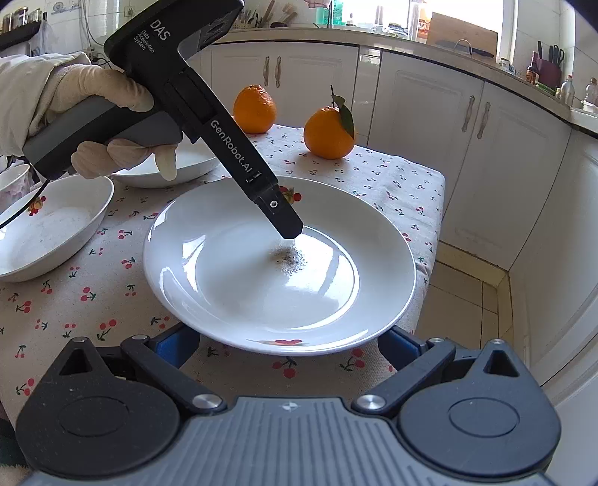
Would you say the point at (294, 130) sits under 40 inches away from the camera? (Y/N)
Y.
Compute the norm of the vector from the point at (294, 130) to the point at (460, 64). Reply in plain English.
The distance is about 26.6 inches.
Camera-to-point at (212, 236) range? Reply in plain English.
It's about 7.7 inches away.
